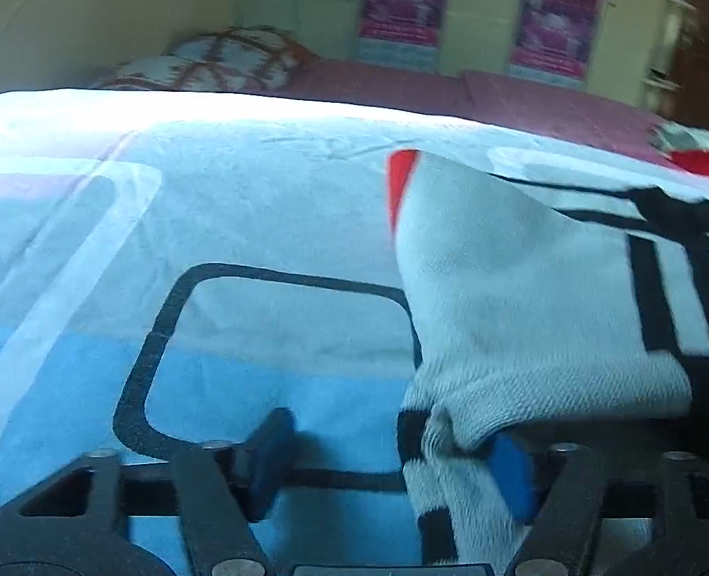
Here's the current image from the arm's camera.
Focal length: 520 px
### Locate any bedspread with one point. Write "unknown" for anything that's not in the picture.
x=45, y=237

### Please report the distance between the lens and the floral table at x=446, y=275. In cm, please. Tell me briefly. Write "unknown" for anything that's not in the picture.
unknown

